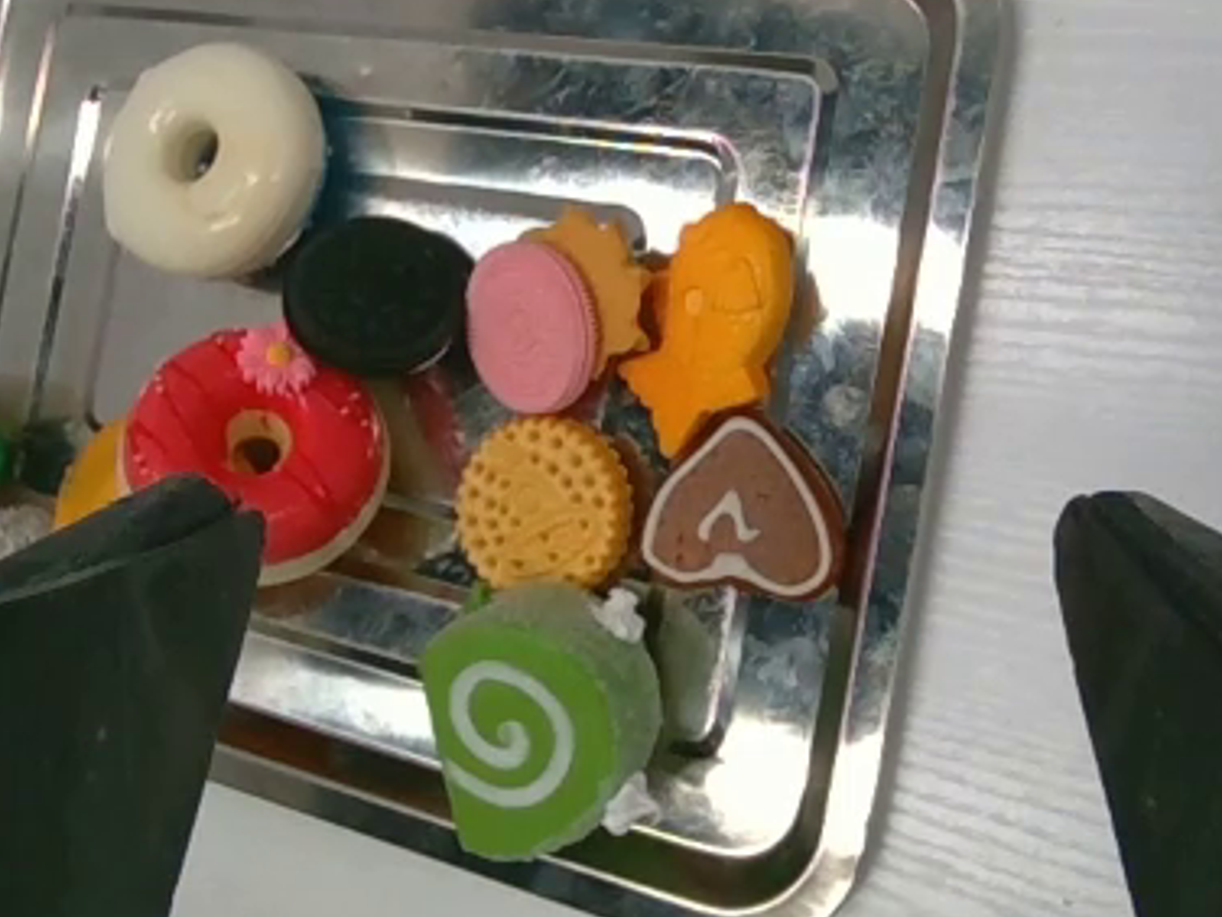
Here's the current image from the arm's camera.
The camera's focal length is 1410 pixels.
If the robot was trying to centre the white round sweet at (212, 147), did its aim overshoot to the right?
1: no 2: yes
2
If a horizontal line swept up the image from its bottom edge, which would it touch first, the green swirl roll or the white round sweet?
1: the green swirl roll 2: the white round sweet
1
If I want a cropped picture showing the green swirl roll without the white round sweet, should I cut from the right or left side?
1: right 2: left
2
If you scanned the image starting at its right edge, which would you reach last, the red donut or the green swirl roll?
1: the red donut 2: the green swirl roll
1
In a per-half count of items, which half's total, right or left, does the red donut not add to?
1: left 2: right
2
